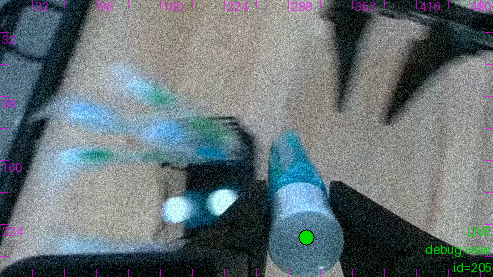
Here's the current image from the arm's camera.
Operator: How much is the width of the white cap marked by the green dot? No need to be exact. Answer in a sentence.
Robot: That'd be about 2cm.
